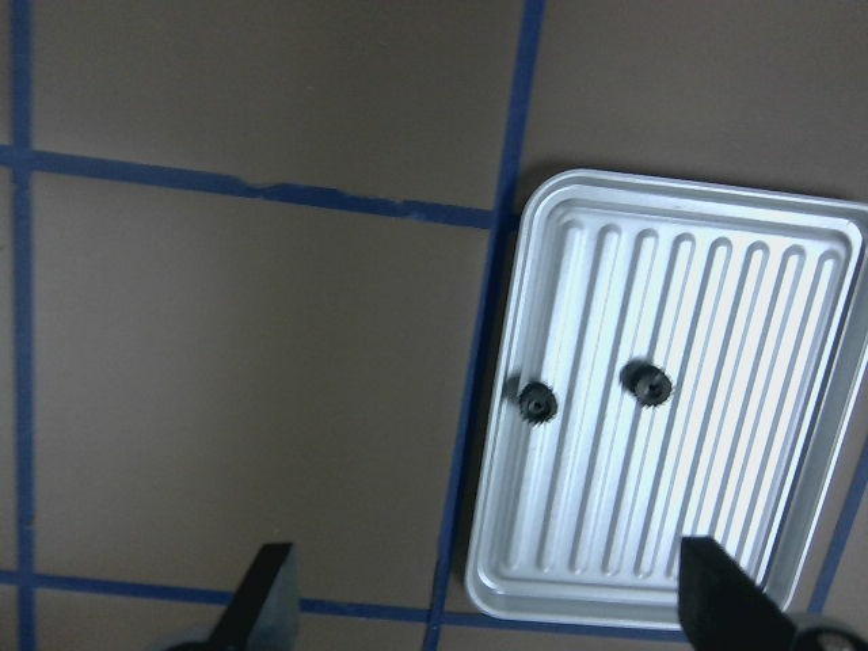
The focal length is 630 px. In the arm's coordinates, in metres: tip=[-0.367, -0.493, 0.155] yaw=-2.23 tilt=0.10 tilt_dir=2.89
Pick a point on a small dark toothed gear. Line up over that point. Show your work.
Small dark toothed gear: pixel (537, 403)
Going straight down, the gripper lands at: (446, 367)
Error right in the picture ≈ 0.048 m
Error up in the picture ≈ -0.020 m
Picture right, in the arm's axes = (cos(yaw), sin(yaw)) = (cos(-2.23), sin(-2.23)) = (-0.612, -0.790)
Picture up, in the arm's axes = (-sin(yaw), cos(yaw)) = (0.790, -0.612)
Move = error right * picture right + error up * picture up = 0.048 * (-0.612, -0.790) + (-0.020) * (0.790, -0.612) = (-0.045, -0.026) m
Target = tip + move = (-0.367, -0.493) + (-0.045, -0.026) = (-0.412, -0.519) m
Distance to move = sqrt((-0.045)^2 + (-0.026)^2) = 0.052 m
Lined up before moving (within 0.02 m)? 0.052 >= 0.02, so no
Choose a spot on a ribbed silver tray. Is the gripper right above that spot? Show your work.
Ribbed silver tray: pixel (722, 285)
Going straight down, the gripper lands at: (446, 367)
Error right in the picture ≈ 0.144 m
Error up in the picture ≈ 0.041 m
Picture right, in the arm's axes = (cos(yaw), sin(yaw)) = (cos(-2.23), sin(-2.23)) = (-0.612, -0.790)
Picture up, in the arm's axes = (-sin(yaw), cos(yaw)) = (0.790, -0.612)
Move = error right * picture right + error up * picture up = 0.144 * (-0.612, -0.790) + 0.041 * (0.790, -0.612) = (-0.056, -0.139) m
Target = tip + move = (-0.367, -0.493) + (-0.056, -0.139) = (-0.423, -0.632) m
Distance to move = sqrt((-0.056)^2 + (-0.139)^2) = 0.150 m
Lined up (within 0.02 m)? 0.150 >= 0.02, so no
